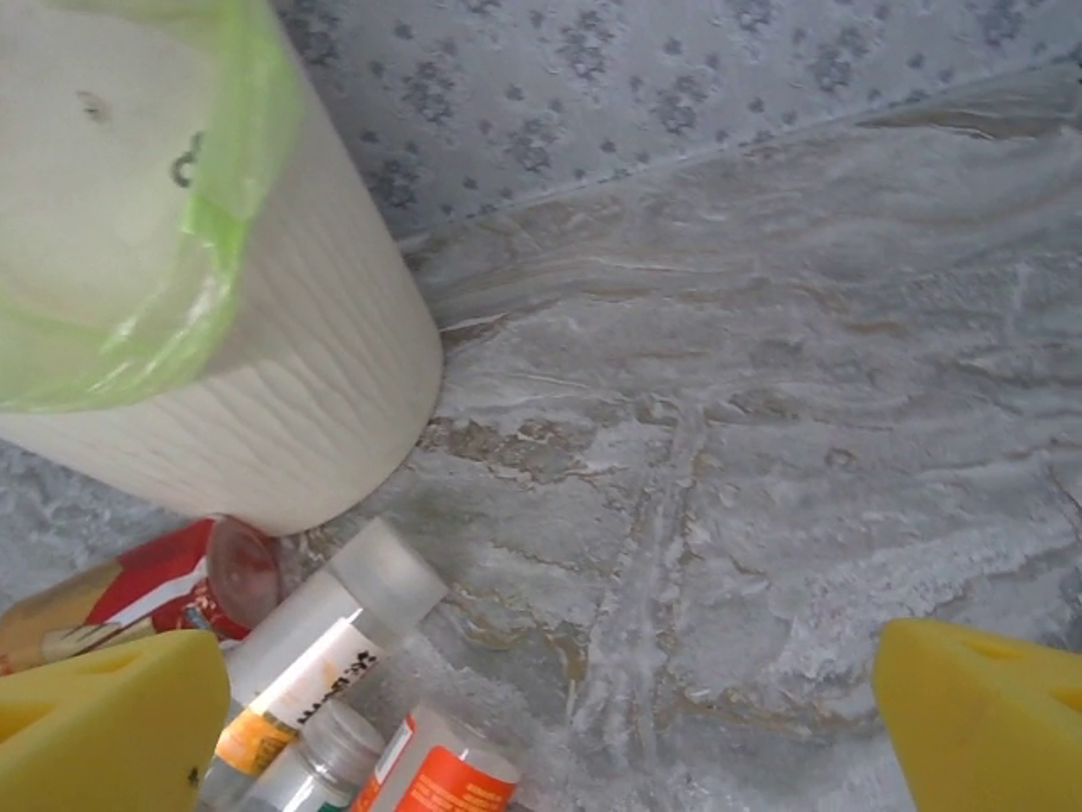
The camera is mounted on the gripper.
Question: What displacement of the bottle seen at (332, 630), in camera-frame left/right, up/down and forward/back, would make it coincide with the orange label seen at (254, 740)? Use centimeters.
Answer: Left 3.2 cm; down 4.8 cm; back 1.6 cm

Question: Would you say the white cap seen at (393, 582) is wider than 6.1 cm? (Y/N)
Answer: N

Question: The orange label stays where it is. Does the white cap seen at (393, 582) need to move up or down in the image to get there?
Answer: Down

